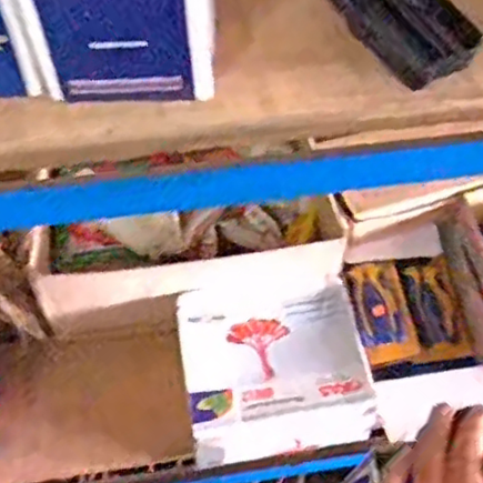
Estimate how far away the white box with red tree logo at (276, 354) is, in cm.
80.9
